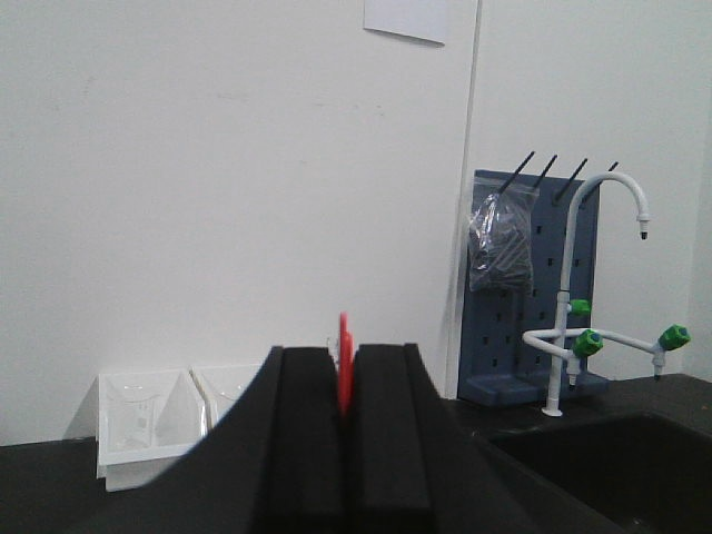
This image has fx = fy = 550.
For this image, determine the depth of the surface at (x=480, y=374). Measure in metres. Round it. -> Depth: 1.3m.
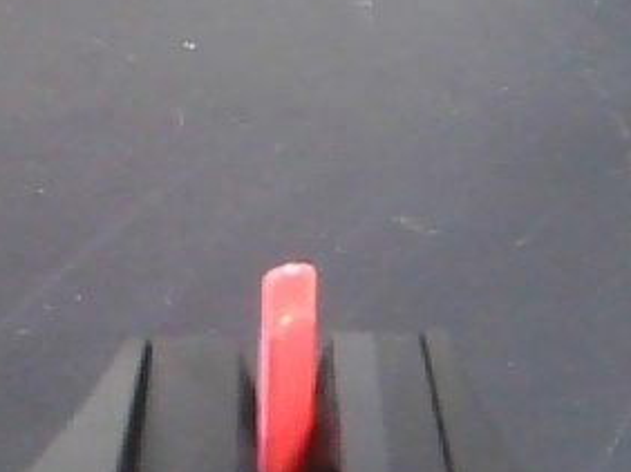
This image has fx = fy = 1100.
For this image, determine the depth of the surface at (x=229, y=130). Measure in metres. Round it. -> Depth: 0.3m.
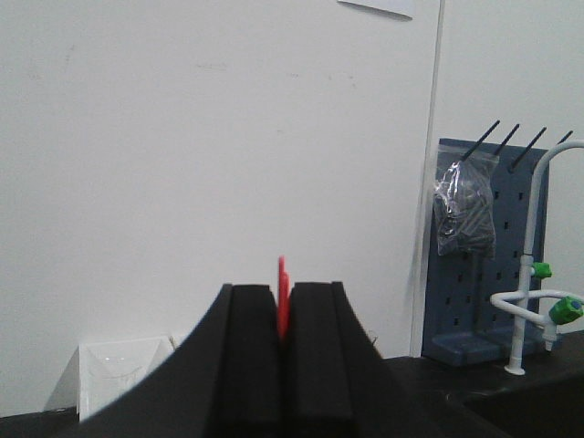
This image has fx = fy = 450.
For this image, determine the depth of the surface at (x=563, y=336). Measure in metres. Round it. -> Depth: 1.3m.
